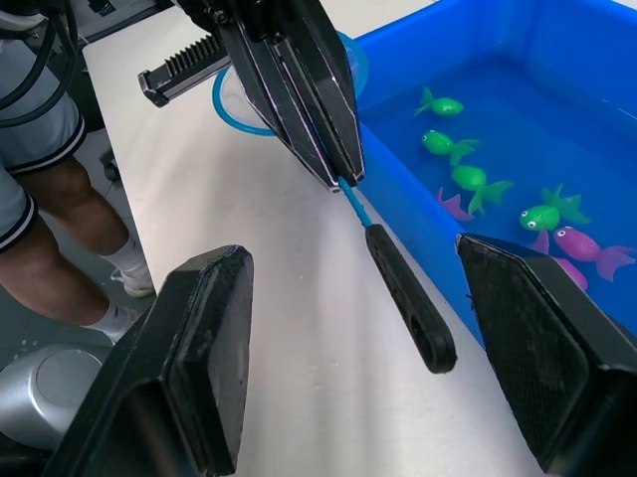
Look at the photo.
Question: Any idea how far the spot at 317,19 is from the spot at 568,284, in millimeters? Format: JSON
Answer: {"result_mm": 107}

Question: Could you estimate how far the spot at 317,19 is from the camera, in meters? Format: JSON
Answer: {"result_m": 0.126}

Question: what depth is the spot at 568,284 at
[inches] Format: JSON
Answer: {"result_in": 2.6}

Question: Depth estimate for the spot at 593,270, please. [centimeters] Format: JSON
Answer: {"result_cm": 21.4}

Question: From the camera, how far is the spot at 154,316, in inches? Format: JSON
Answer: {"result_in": 2.5}

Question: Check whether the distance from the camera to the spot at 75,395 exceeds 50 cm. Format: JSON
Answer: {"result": false}

